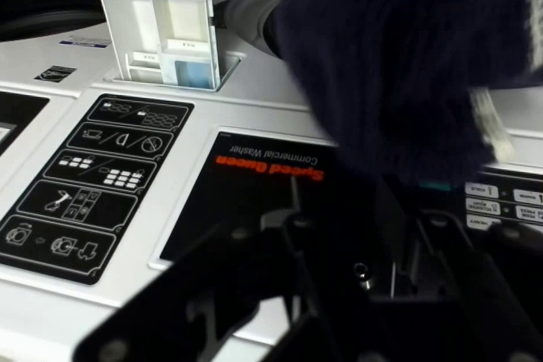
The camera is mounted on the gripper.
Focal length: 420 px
For this image, determine the depth of the printed panel. Roughly is fine.
36 cm
In the real world, how long is the printed panel? Roughly is fine.
20 cm
